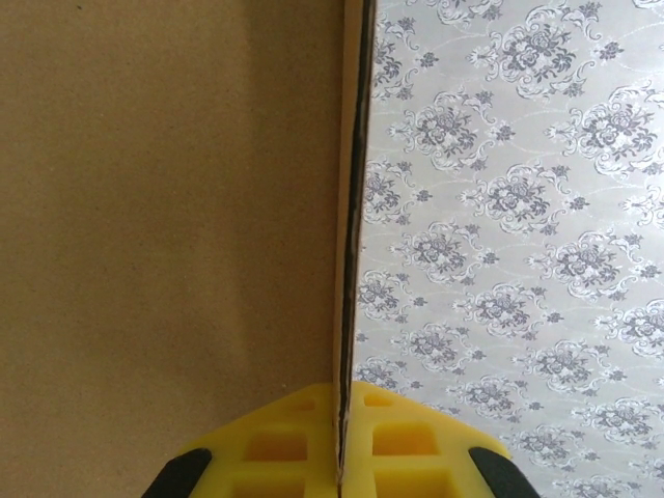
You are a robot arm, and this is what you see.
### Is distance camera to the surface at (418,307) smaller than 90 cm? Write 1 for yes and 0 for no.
1

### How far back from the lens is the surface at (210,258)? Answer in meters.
0.12

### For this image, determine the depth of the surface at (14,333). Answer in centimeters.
13

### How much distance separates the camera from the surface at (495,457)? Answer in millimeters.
60

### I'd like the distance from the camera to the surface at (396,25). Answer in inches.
13

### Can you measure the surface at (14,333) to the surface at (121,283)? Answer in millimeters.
44

